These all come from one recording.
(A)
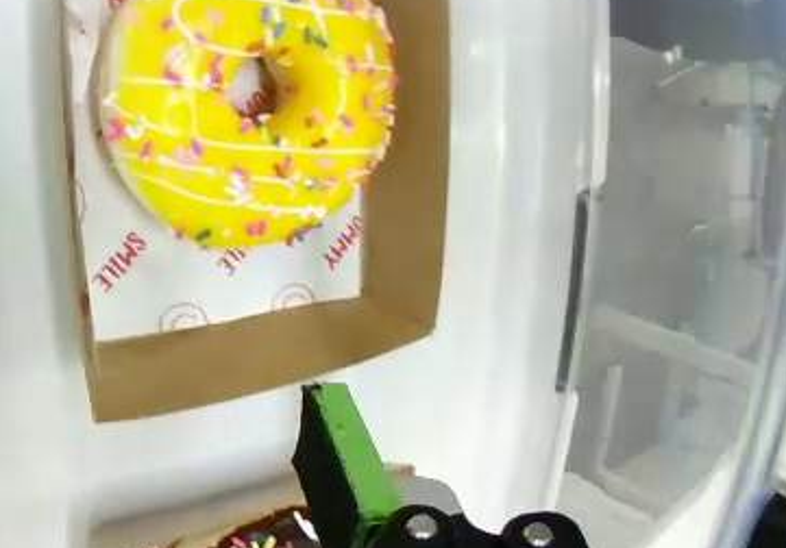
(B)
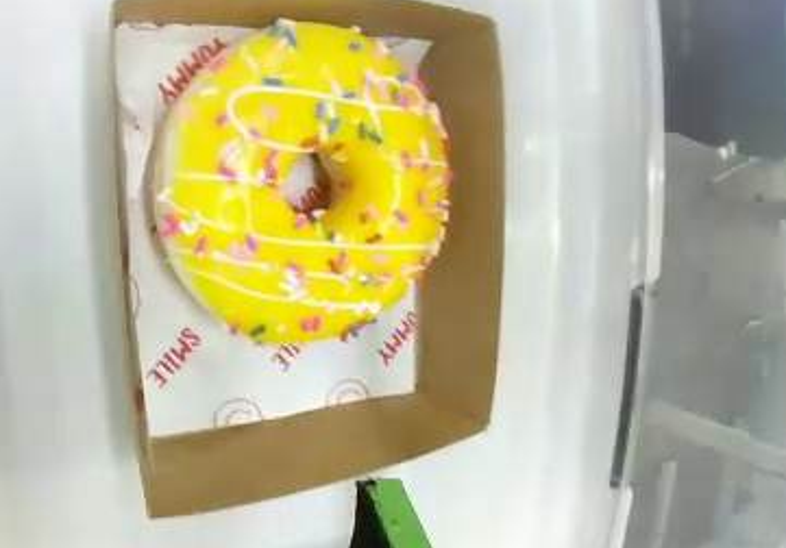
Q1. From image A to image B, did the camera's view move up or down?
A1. up

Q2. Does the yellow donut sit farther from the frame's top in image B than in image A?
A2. yes

